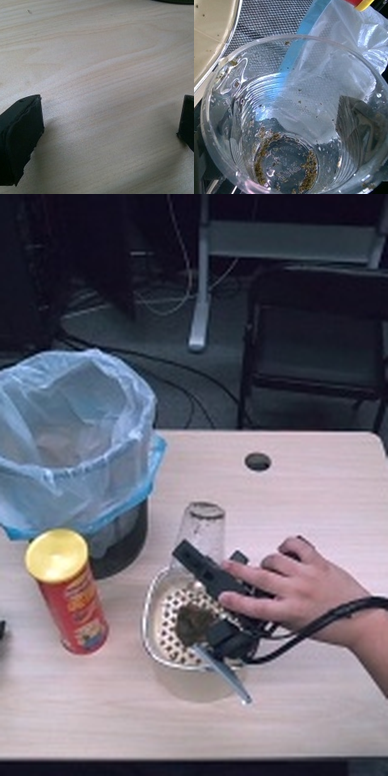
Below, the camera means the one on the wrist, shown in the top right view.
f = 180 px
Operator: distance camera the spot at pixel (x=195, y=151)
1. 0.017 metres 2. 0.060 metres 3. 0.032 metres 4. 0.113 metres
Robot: 2. 0.060 metres
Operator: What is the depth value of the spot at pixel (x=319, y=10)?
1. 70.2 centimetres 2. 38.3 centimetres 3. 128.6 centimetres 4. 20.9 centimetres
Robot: 4. 20.9 centimetres
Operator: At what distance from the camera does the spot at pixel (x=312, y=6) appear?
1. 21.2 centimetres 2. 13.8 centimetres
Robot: 1. 21.2 centimetres
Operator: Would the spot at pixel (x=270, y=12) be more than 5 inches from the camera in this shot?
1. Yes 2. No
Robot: 1. Yes
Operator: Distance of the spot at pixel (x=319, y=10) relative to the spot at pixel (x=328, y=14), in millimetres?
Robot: 11 millimetres.
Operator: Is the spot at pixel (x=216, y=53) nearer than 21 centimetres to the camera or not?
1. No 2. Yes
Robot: 2. Yes
